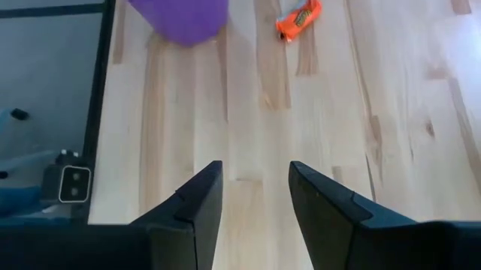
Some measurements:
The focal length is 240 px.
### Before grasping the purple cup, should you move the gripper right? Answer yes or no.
No

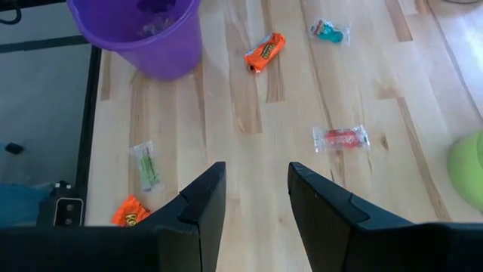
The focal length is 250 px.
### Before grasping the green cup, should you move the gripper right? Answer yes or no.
Yes

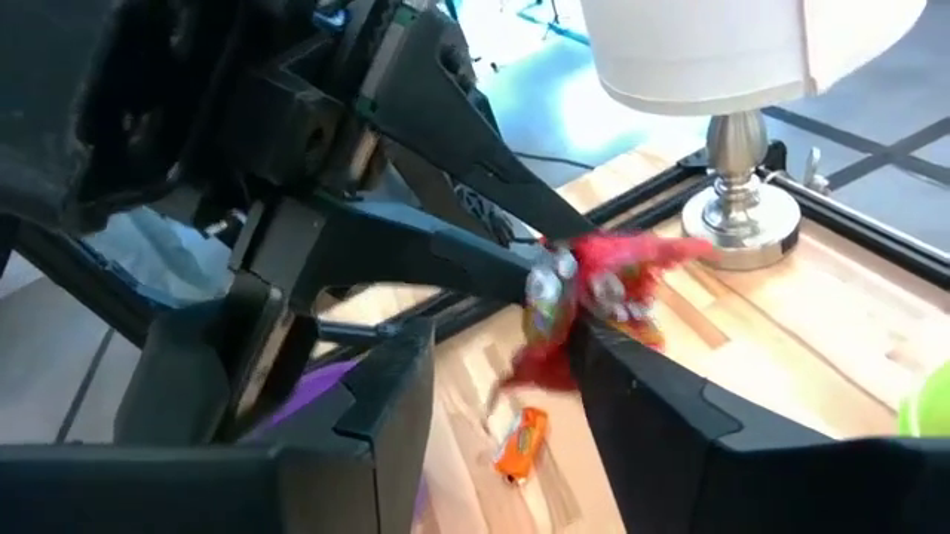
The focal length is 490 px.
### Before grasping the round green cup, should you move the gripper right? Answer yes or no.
Yes

